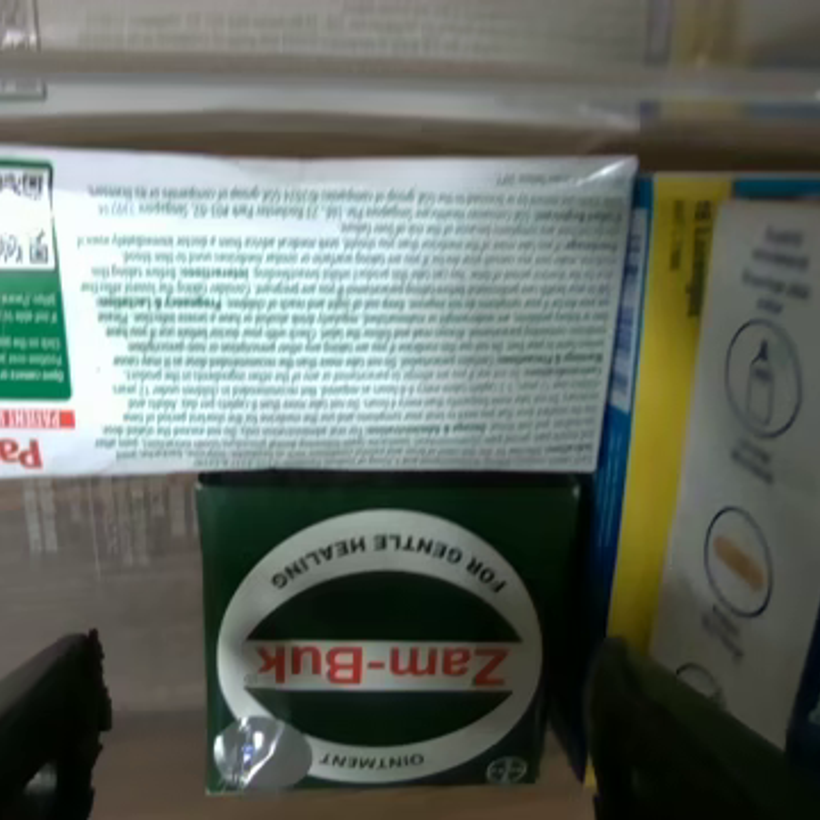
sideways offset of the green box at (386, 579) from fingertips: Right by 0.007 meters
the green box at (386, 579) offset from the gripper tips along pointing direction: 0.029 meters
